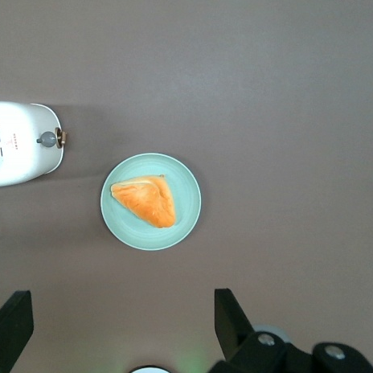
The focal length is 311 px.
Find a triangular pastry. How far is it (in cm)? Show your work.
Location: (144, 202)
Edge pixels: (125, 207), (172, 198)
Apparent span = √((172 - 125)² + (207 - 198)²) = 48 px
Actual span ≈ 9.5 cm
Distance = focal length · actual span / apparent span = 311 · 9.5 / 48 = 61.6 cm
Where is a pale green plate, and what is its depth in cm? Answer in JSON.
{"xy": [184, 180], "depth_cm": 62.1}
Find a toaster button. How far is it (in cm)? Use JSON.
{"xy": [47, 139], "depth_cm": 47.4}
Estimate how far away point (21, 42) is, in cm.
58.5
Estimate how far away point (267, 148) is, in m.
0.620
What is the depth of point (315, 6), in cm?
57.5
